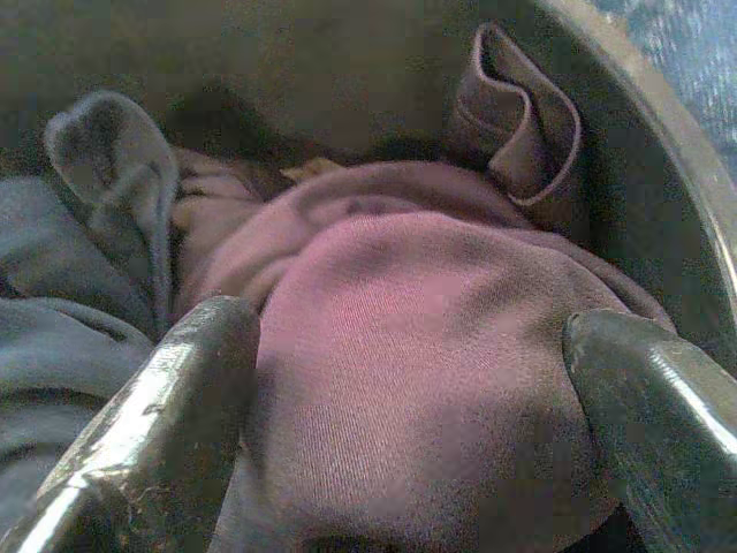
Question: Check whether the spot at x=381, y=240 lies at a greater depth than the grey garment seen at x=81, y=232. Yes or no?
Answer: no

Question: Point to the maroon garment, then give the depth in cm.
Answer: x=392, y=300, 10 cm

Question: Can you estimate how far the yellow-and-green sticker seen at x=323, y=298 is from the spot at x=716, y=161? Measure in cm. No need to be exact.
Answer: No yellow-and-green sticker in view, so I can't say.

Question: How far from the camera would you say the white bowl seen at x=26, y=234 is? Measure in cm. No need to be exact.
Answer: I don't see the white bowl anywhere in the frame.

